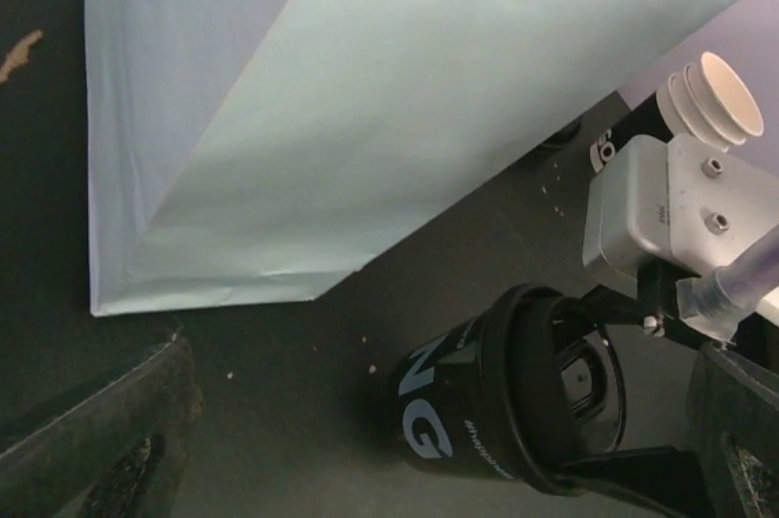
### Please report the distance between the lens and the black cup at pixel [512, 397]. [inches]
Around 8.4 in.

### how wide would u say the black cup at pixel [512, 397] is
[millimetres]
Around 111 mm.

